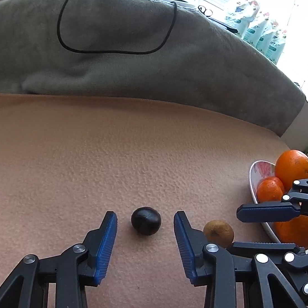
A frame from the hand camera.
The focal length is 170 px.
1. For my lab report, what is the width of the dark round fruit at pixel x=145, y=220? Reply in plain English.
From the image, the width of the dark round fruit at pixel x=145, y=220 is estimated at 1.0 in.
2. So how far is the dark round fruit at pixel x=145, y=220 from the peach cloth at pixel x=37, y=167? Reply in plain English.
The peach cloth at pixel x=37, y=167 lies at a distance from the dark round fruit at pixel x=145, y=220 of about 4.6 in.
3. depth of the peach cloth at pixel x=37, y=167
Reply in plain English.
Relative to the camera, the peach cloth at pixel x=37, y=167 sits at a depth of 5.8 in.
